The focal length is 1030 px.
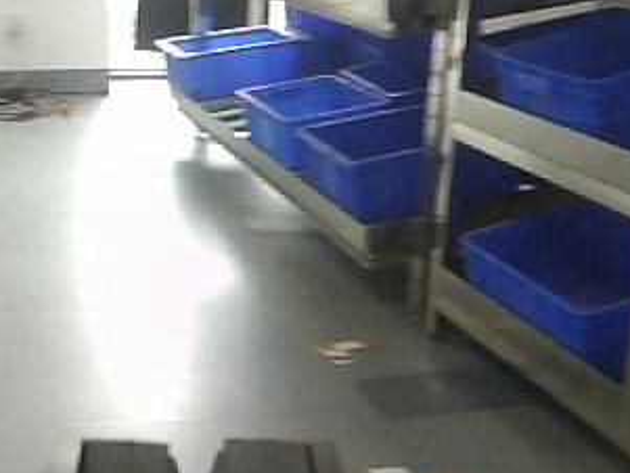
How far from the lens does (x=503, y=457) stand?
1.98 m

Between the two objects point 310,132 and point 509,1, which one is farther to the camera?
point 310,132

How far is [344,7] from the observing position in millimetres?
2433

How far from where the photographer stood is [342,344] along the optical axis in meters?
2.37

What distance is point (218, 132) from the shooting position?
3.40 metres

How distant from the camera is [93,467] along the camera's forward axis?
105 millimetres

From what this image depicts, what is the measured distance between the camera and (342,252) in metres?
2.94

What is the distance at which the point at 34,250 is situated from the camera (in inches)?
109.73

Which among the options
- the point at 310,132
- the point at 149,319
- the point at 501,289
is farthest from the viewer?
the point at 310,132

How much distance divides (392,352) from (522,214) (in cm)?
47.9

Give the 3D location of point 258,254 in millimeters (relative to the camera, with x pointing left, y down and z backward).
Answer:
(155, 49, -2882)

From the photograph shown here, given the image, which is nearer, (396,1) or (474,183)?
(396,1)

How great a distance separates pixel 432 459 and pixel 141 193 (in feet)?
5.52

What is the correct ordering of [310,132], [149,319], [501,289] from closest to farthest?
1. [501,289]
2. [149,319]
3. [310,132]

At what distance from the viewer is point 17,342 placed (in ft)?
7.34

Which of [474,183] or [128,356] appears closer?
[128,356]

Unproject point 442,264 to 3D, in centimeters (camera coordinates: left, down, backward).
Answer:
(-28.1, 6.4, -237.6)

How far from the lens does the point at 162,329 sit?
2.36 meters

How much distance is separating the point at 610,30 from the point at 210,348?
1.04 meters

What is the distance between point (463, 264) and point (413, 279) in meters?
0.17

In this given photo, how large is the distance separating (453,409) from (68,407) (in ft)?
2.54

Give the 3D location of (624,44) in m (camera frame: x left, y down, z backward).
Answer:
(-0.606, -0.379, -2.203)

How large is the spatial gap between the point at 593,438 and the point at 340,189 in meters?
0.83
